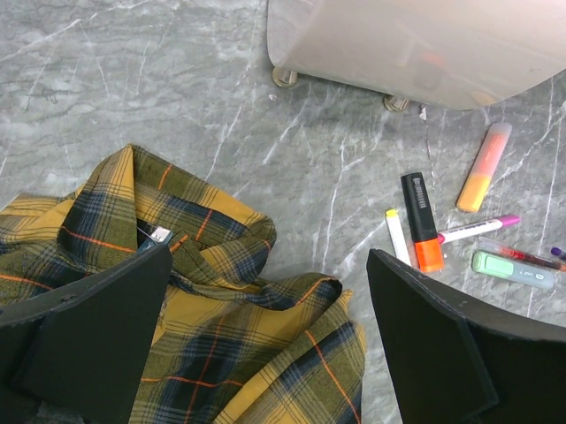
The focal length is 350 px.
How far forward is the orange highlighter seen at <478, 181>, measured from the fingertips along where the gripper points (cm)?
approx. 19.6 centimetres

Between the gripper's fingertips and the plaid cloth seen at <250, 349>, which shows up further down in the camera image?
the plaid cloth seen at <250, 349>

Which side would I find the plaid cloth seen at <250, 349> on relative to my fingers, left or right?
left

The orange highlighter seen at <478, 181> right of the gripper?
yes

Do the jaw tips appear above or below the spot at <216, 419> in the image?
above

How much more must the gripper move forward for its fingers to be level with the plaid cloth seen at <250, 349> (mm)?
approx. 15 millimetres

